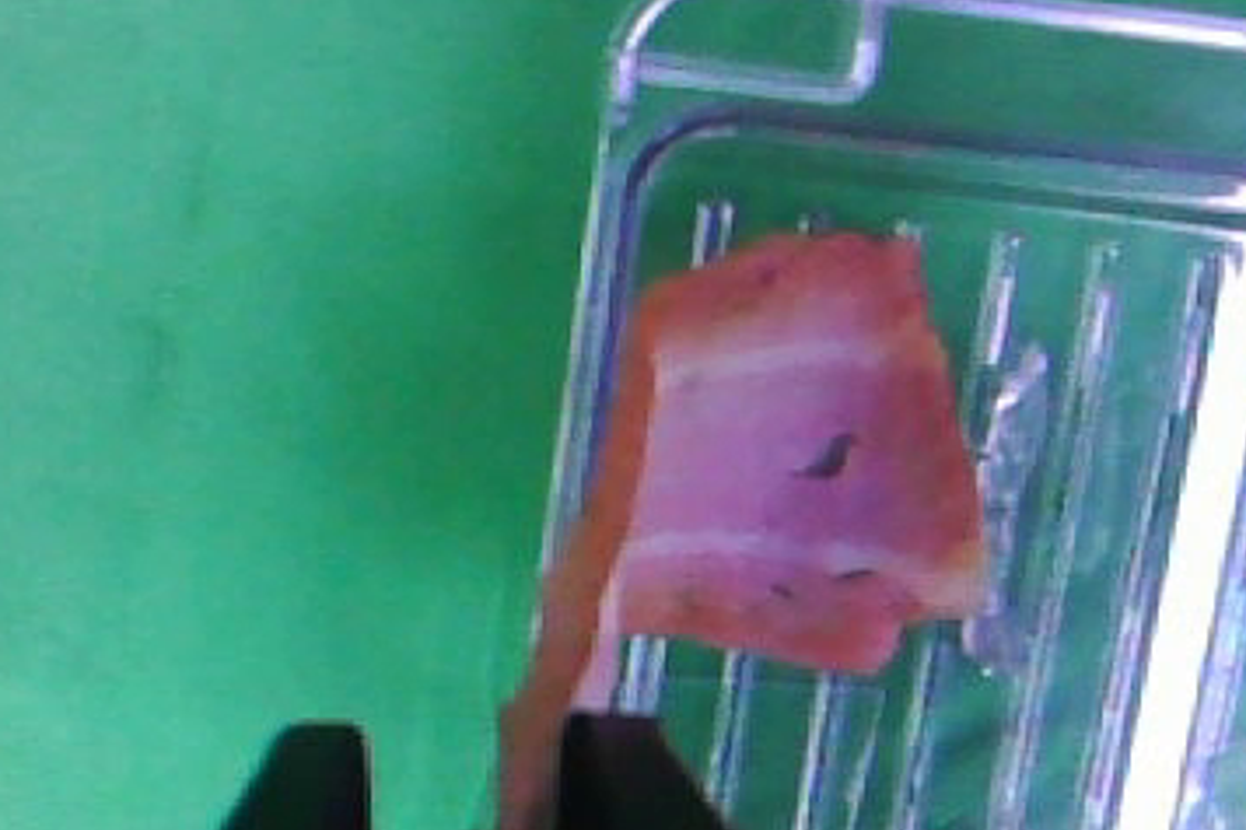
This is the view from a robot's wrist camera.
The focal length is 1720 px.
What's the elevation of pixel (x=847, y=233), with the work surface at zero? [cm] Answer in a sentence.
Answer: Measured up from the work surface, pixel (x=847, y=233) is at 0.0cm.
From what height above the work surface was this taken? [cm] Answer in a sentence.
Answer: The camera is 19.2cm above the work surface.
